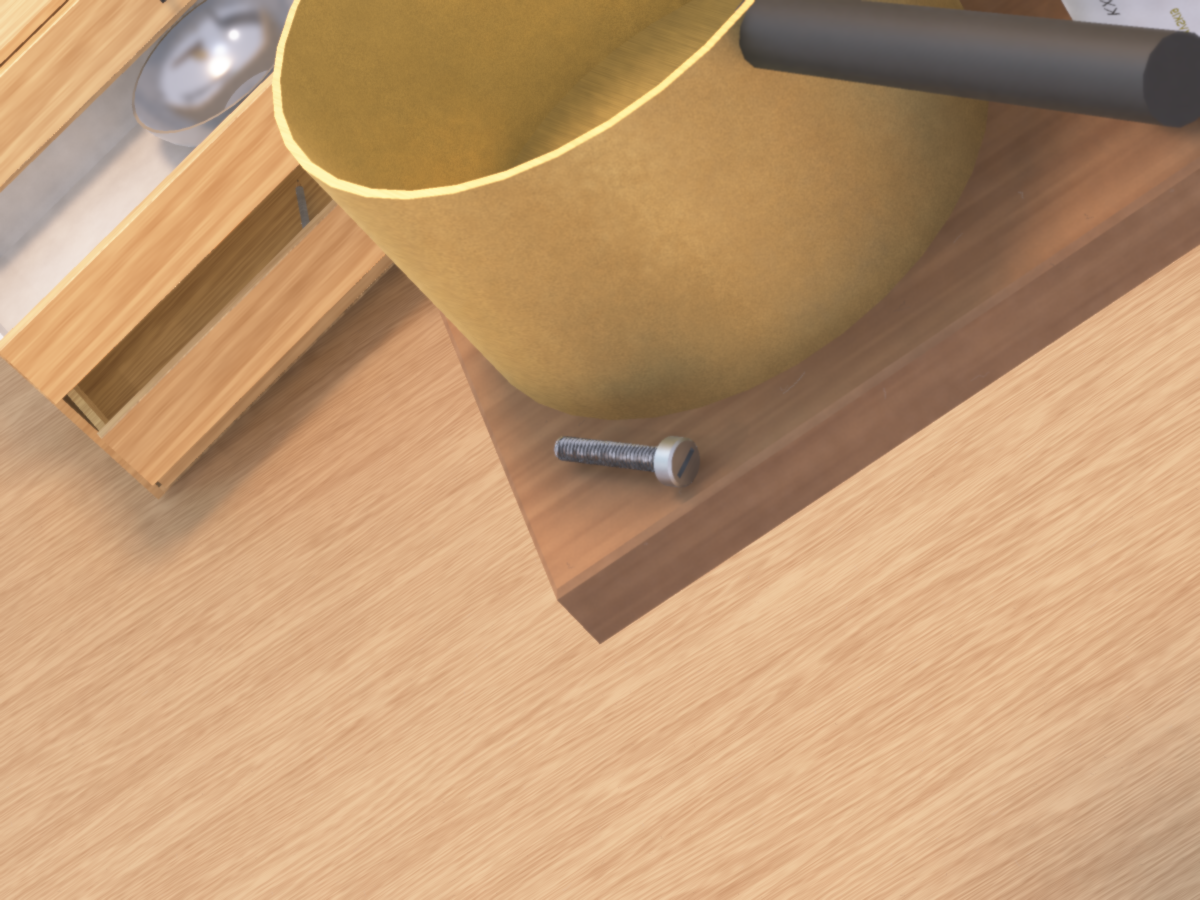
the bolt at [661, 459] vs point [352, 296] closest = The bolt at [661, 459].
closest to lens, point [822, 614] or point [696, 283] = Point [696, 283].
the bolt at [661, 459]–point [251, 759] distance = 1.55 meters.
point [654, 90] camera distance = 0.73 meters.
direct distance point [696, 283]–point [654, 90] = 0.07 meters.
